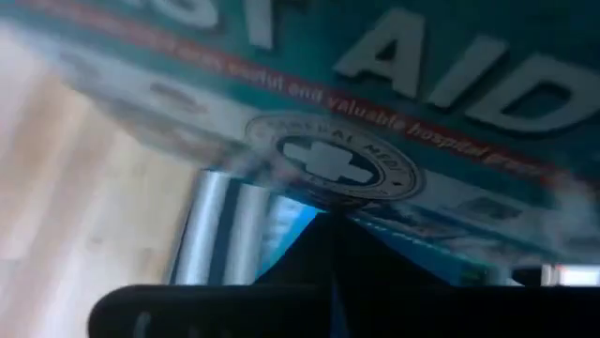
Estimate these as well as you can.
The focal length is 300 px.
[request] Guess how far pixel [328, 230] is from the lens. Measure in centimetres.
[reply] Somewhere near 9cm.
[request] Pixel [335, 217] further away than pixel [331, 270]? (Y/N)
[reply] Y
[request] how much behind pixel [174, 319] is pixel [329, 255]
Measure in centimetres.
[reply] Around 4cm, I think.
[request] Find the distance between pixel [307, 253] and the camera. Measure in centimetres.
[reply] Looks like 7cm.
